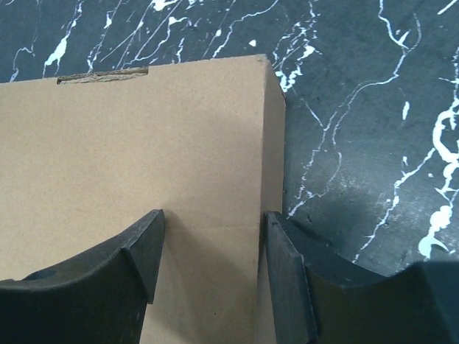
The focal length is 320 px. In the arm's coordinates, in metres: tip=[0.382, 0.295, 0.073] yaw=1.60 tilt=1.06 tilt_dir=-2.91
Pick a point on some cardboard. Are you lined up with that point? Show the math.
Cardboard: at (100, 146)
Going straight down, the gripper lands at: (213, 217)
Offset right in the picture ≈ -0.059 m
Offset up in the picture ≈ 0.037 m
Picture right, in the arm's axes = (cos(yaw), sin(yaw)) = (cos(1.60), sin(1.60)) = (-0.029, 1.000)
Picture up, in the arm's axes = (-sin(yaw), cos(yaw)) = (-1.000, -0.029)
Move = offset right * picture right + offset up * picture up = -0.059 * (-0.029, 1.000) + 0.037 * (-1.000, -0.029) = (-0.035, -0.060) m
New position = tip + move = (0.382, 0.295) + (-0.035, -0.060) = (0.347, 0.235) m
Distance to move = sqrt((-0.035)^2 + (-0.060)^2) = 0.069 m
Lined up (within 0.02 m)? 0.069 >= 0.02, so no
